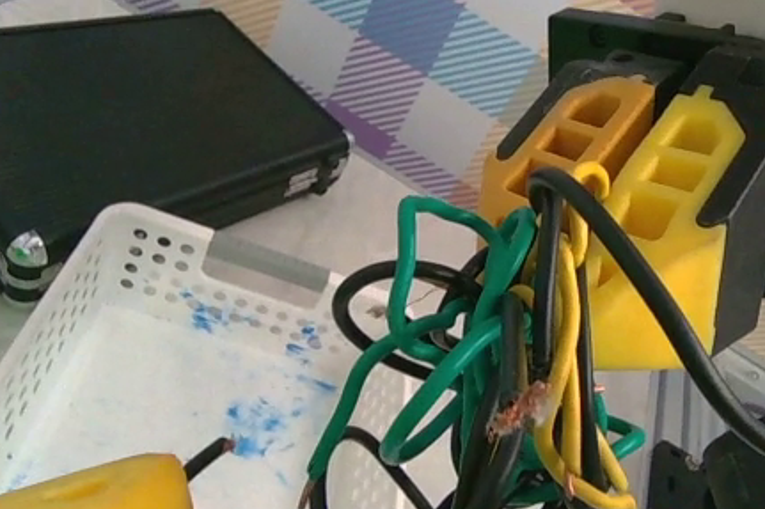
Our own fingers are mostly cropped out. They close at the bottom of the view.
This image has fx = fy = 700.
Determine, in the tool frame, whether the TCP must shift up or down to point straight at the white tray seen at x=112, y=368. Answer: down
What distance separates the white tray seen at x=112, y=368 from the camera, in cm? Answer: approximately 44.3 cm
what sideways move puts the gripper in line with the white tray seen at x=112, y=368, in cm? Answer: left 23.1 cm
